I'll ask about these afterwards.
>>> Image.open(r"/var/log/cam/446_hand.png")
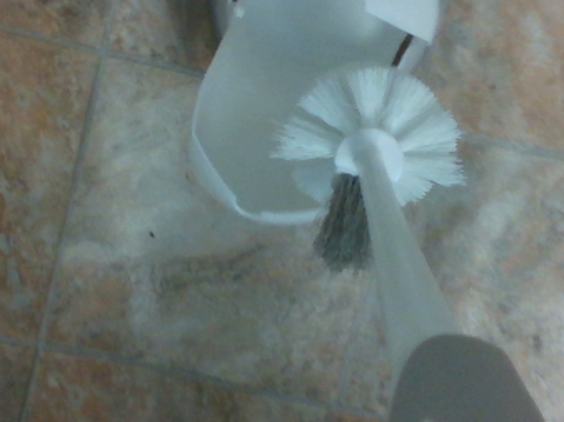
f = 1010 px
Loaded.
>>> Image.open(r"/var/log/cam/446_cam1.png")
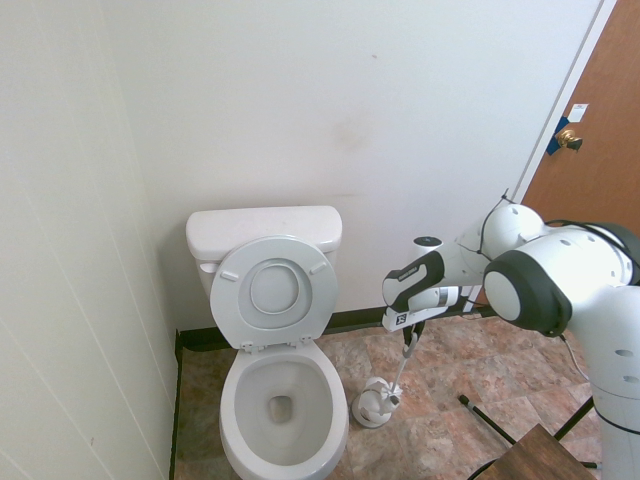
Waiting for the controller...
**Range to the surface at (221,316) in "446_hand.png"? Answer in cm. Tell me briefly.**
I'd say 61.0 cm.

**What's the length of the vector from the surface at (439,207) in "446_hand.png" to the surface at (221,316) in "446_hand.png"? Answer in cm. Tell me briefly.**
About 14.5 cm apart.

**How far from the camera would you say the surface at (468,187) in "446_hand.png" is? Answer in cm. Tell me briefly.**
Around 59.4 cm.

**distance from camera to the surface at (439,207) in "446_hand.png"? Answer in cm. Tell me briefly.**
Estimated at 59.6 cm.

